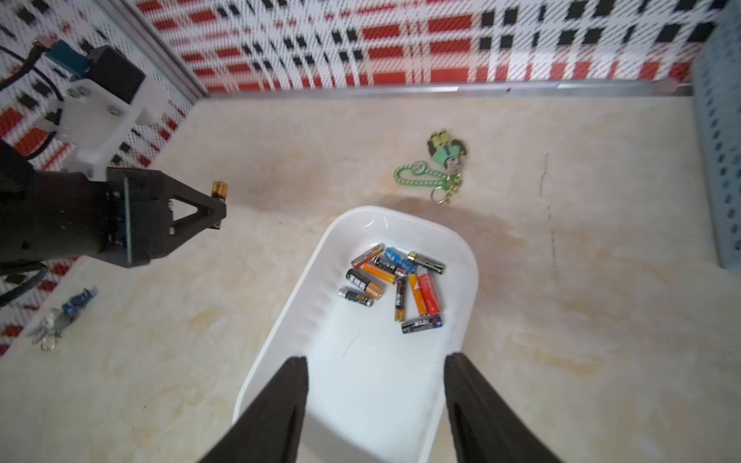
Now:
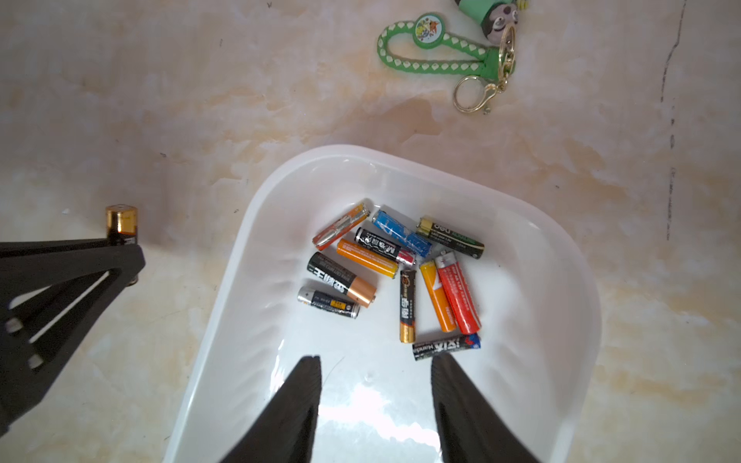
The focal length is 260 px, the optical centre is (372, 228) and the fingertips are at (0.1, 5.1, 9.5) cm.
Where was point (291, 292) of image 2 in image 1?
[334, 290]
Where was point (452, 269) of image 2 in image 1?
[425, 277]
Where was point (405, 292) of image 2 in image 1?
[399, 290]
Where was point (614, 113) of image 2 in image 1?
[516, 203]
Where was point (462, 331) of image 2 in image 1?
[430, 313]
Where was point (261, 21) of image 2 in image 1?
[340, 165]
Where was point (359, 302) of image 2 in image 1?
[373, 296]
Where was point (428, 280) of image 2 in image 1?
[412, 283]
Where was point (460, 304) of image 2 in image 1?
[428, 295]
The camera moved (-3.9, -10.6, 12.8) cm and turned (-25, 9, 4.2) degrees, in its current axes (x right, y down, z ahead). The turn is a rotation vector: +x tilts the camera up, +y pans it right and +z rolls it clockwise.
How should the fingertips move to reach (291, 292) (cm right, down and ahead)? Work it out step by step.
Same point in image 1: (334, 290)
Lens distortion: small
Corrected for the turn = (334, 290) rotated by (25, -9, -4.2) degrees = (292, 179)
Disparity in y = 179 - 292 = -113 px
Pixels from centre = 179 - 228 = -49 px
Depth = (focal length · move down - pixels from centre · move ahead) / disparity = (260 · (-10.6) - (-49) · 12.8) / (-113) = (-2756 - (-627.2)) / (-113) = -2128.8 / (-113) = 18.8 cm
Right of the camera ≈ -5.9 cm
Down from the camera ≈ 4.3 cm
Offset = (right, down, depth) - fingertips = (-5.9, 4.3, 18.8) - (0.1, 5.1, 9.5) = (-6.0, -0.8, 9.3) cm
If I closed now, would that point be between the fingertips? no
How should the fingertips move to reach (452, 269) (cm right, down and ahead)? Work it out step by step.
Same point in image 1: (425, 277)
Lens distortion: small
Corrected for the turn = (425, 277) rotated by (25, -9, -4.2) degrees = (383, 159)
Disparity in y = 159 - 269 = -110 px
Pixels from centre = 159 - 228 = -69 px
Depth = (focal length · move down - pixels from centre · move ahead) / disparity = (260 · (-10.6) - (-69) · 12.8) / (-110) = (-2756 - (-883.2)) / (-110) = -1872.8 / (-110) = 17.0 cm
Right of the camera ≈ 5.2 cm
Down from the camera ≈ 2.5 cm
Offset = (right, down, depth) - fingertips = (5.2, 2.5, 17.0) - (0.1, 5.1, 9.5) = (5.1, -2.6, 7.5) cm
If I closed now, would that point be between the fingertips? no
